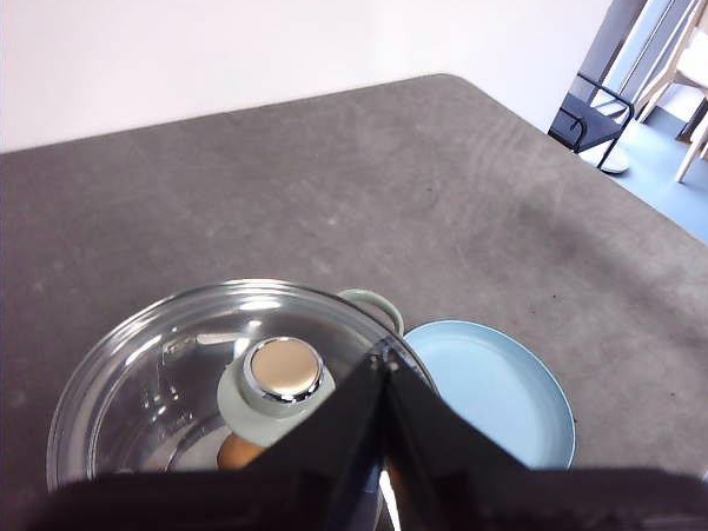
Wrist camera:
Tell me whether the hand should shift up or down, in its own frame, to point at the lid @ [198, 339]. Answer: down
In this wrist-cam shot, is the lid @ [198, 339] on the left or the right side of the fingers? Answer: left
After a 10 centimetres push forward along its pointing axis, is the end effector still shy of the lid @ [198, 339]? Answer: yes
